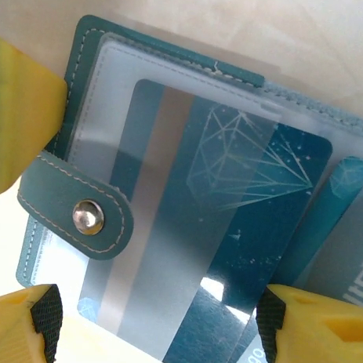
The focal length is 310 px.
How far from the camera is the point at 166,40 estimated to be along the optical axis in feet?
0.30

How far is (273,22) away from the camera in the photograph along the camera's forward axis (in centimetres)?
8.4

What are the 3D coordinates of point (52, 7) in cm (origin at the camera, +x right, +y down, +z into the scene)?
(-4.1, -5.6, 9.5)

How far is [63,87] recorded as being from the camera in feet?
0.30

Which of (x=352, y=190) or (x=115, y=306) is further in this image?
(x=115, y=306)

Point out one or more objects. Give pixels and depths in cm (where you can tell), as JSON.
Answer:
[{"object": "blue-teal credit card", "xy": [220, 227], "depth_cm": 8.8}, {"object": "snap strap", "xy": [83, 215], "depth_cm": 8.7}, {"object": "clear pocket", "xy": [112, 94]}]

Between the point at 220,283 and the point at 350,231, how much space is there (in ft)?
0.13

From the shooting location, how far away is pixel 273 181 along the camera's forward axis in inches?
3.24

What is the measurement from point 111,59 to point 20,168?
4.1cm

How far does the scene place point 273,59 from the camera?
8.6 cm

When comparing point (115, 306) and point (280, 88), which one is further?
point (115, 306)

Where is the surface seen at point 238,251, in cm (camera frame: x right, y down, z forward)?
(1.6, 2.0, 8.8)

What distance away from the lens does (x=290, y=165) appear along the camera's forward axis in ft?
0.26

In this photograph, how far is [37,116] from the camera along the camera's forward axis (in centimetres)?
7.8

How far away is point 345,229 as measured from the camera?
8.5 cm

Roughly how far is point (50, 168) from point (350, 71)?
0.09m
